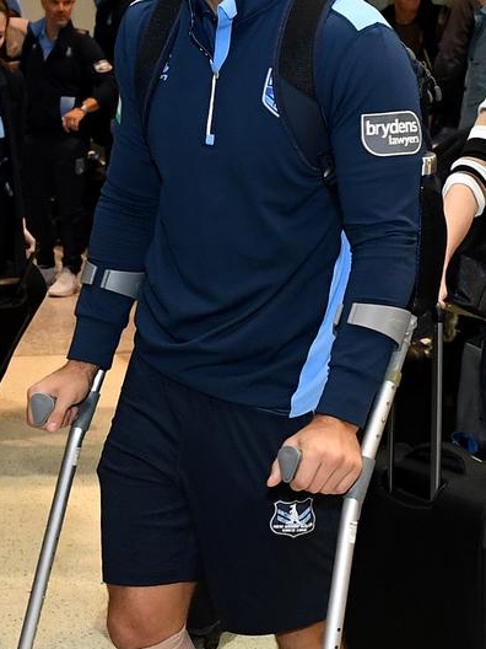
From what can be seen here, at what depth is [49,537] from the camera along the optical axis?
2.54 metres

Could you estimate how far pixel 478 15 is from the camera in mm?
4685

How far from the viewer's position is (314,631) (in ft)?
8.12

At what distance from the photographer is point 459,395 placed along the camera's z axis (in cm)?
392

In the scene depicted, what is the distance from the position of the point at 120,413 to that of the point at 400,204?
612 millimetres

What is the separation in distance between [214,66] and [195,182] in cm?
17

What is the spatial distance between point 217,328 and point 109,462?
1.02ft

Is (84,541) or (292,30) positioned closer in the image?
(292,30)

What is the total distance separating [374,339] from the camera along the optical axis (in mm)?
2211

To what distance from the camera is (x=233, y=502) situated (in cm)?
240

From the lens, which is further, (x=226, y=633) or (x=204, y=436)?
(x=226, y=633)

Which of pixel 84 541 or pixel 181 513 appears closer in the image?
pixel 181 513

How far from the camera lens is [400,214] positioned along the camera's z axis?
2.20 metres

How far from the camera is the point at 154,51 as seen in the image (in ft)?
7.86

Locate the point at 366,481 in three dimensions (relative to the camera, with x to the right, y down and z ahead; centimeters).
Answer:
(18, 23, 226)

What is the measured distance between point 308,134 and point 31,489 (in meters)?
3.21

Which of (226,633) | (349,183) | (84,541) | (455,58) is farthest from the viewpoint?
(455,58)

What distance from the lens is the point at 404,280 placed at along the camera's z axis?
7.26 feet

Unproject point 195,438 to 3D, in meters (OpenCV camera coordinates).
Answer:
(-0.07, 0.17, 2.41)

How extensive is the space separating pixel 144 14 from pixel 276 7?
26 centimetres

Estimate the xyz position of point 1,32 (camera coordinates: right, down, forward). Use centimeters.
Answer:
(-89, -107, 576)

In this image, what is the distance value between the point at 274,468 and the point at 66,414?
0.51 m

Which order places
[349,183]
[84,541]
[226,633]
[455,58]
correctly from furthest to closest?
1. [455,58]
2. [84,541]
3. [226,633]
4. [349,183]
